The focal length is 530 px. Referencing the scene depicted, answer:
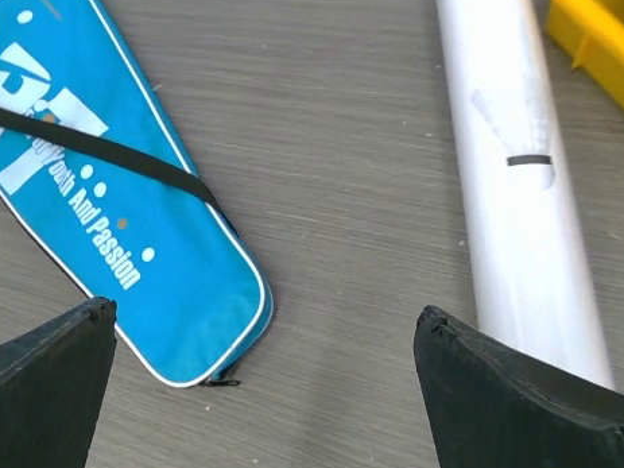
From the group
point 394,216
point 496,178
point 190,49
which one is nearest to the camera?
point 496,178

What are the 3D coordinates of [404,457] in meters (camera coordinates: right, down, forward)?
(0.058, 0.140, 0.330)

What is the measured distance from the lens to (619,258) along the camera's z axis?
1.159 feet

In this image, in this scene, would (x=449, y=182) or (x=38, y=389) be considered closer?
(x=38, y=389)

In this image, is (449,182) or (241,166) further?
(241,166)

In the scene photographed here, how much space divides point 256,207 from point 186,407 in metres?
0.16

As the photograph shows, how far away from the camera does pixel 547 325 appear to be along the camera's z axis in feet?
0.94

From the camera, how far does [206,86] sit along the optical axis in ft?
1.54

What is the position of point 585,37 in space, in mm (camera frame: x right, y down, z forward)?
(180, -130, 365)

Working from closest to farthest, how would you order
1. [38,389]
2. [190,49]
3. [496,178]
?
[38,389] → [496,178] → [190,49]

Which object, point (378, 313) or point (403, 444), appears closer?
point (403, 444)

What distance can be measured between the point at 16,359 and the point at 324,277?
298 millimetres

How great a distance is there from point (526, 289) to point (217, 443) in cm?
22.1

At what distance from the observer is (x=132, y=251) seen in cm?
38.8

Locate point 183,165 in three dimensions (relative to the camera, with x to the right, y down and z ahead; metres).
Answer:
(-0.103, -0.055, 0.418)

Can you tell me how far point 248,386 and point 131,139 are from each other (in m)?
0.23

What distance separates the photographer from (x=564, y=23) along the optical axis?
38.8cm

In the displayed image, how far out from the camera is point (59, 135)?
44.3 centimetres

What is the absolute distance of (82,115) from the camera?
0.45 m

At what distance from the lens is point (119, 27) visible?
0.52m

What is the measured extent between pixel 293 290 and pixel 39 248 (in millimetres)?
230

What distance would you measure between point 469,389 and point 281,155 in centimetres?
33.8

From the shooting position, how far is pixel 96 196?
41.2cm
